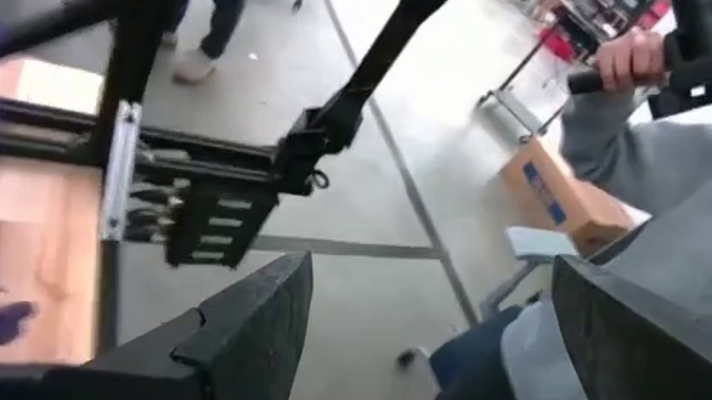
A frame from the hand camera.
The distance from the camera to the spot at pixel (390, 85) is 3.17 metres.
The real-world distance between the spot at pixel (513, 58) and the spot at pixel (546, 194) is approximately 2.57 metres.
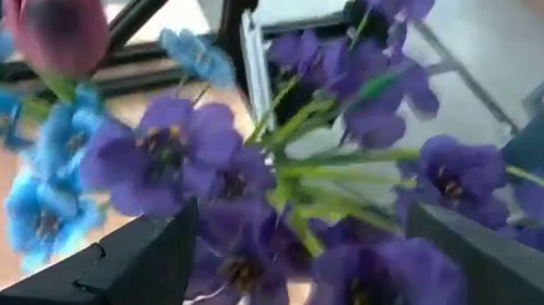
The distance from the camera to the spot at pixel (226, 47) is 0.52 metres.
The real-world distance between the spot at pixel (192, 53) and the spot at pixel (510, 71) is approximately 2.36 metres.
